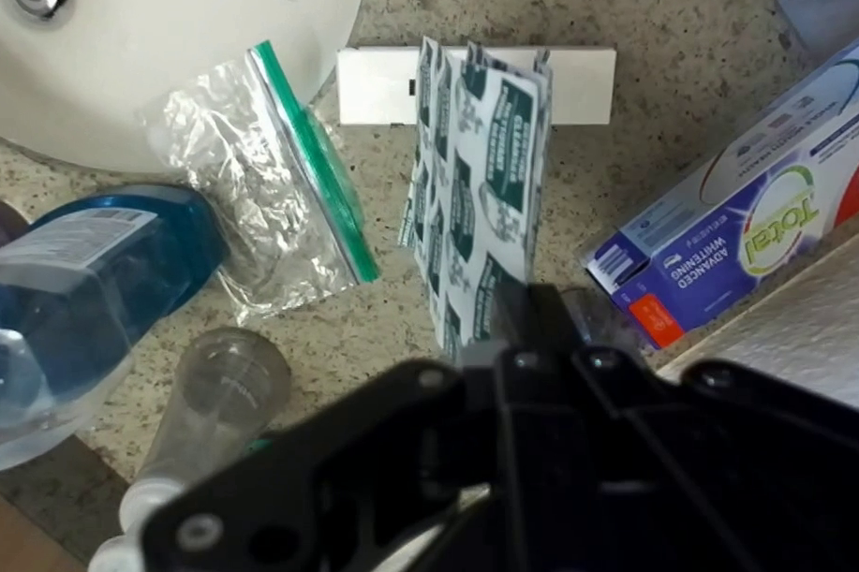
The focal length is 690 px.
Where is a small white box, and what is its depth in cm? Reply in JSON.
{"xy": [581, 84], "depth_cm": 38.4}
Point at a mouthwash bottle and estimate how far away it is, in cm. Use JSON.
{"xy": [73, 261], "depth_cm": 30.8}
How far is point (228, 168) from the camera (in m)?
0.444
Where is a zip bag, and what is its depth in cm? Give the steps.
Pixel: (261, 186)
Endpoints: (205, 73), (319, 300)
Span in the image = √((319 - 205)² + (300 - 73)²) = 254 px
Real span ≈ 16.4 cm
Distance from the camera = focal length × real span / span in the image = 690 × 16.4 / 254 = 44.6 cm
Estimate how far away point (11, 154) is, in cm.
44.0
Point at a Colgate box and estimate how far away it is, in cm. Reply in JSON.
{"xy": [787, 179], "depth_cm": 34.7}
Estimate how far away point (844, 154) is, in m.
0.344
